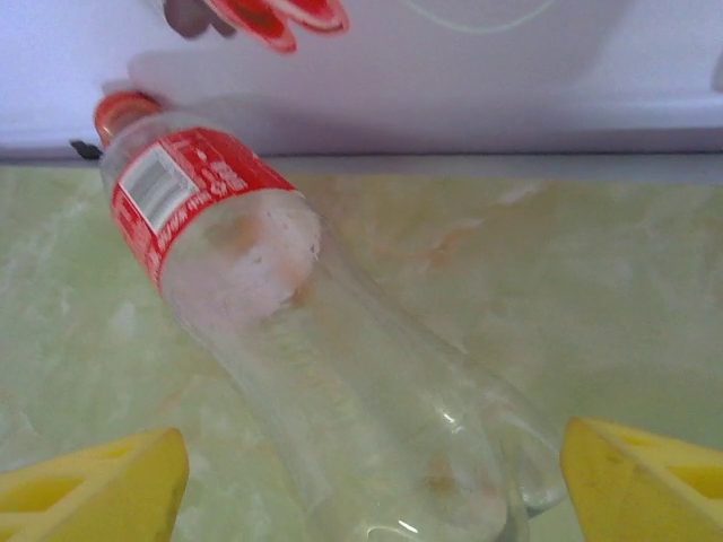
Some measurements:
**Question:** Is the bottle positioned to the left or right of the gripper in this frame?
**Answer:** Right.

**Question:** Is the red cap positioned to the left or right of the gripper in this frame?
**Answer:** Left.

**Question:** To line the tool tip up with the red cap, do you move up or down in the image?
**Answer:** Up.

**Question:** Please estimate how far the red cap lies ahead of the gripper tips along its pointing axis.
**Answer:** 15.0 cm.

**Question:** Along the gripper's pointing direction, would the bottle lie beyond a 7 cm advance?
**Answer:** No.

